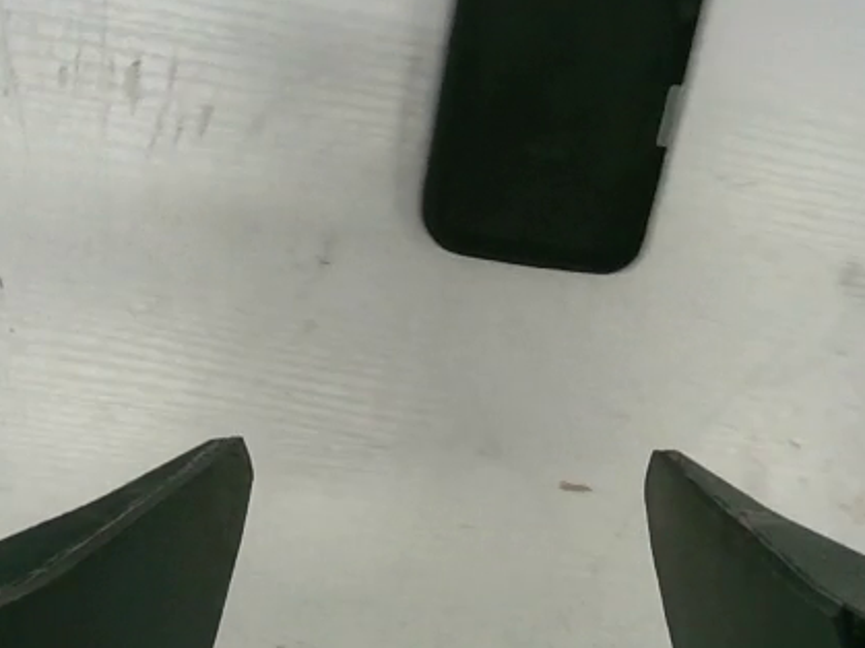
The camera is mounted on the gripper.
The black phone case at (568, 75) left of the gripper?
No.

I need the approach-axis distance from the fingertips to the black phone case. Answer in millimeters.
151 millimeters.

